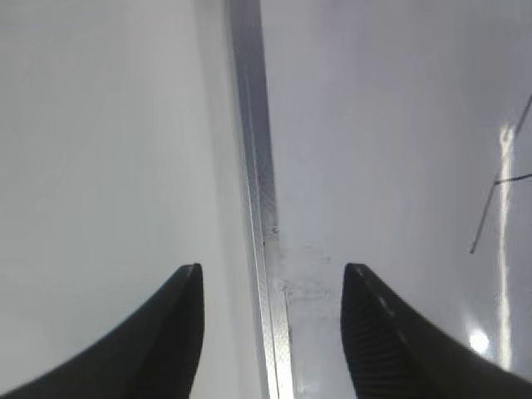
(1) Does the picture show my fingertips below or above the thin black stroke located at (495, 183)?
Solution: The fingertips appear below the thin black stroke located at (495, 183) in the picture.
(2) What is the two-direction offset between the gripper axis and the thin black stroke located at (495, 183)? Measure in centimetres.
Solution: It's 14.3 cm right and 2.0 cm down in the gripper's frame.
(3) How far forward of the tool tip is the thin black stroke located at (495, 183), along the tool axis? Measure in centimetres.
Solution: 14.6 cm forward.
